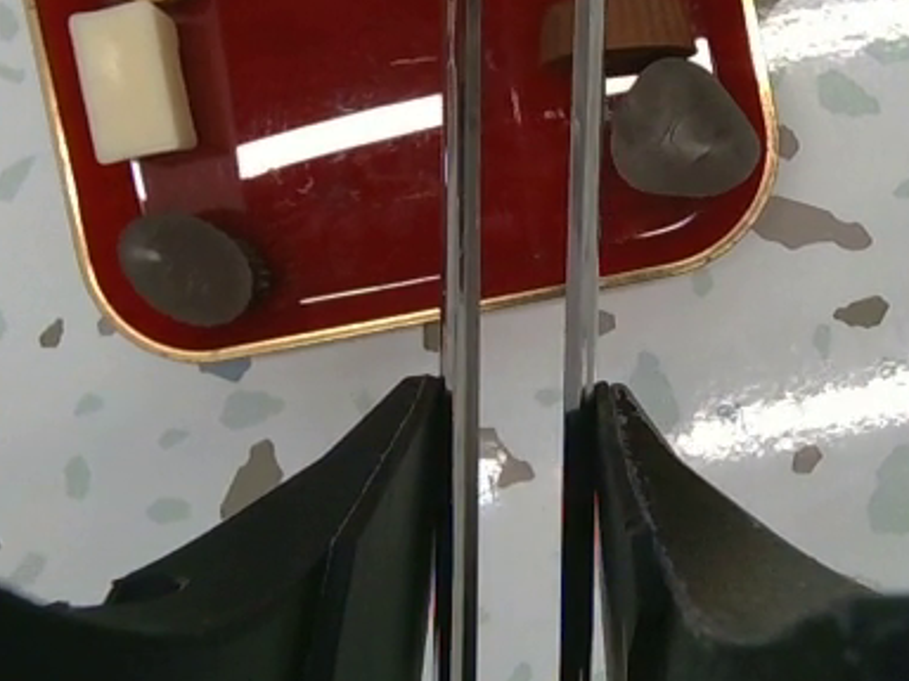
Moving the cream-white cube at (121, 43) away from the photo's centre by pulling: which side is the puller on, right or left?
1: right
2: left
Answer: 2
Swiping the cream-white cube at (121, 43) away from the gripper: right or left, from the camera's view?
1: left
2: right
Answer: 1
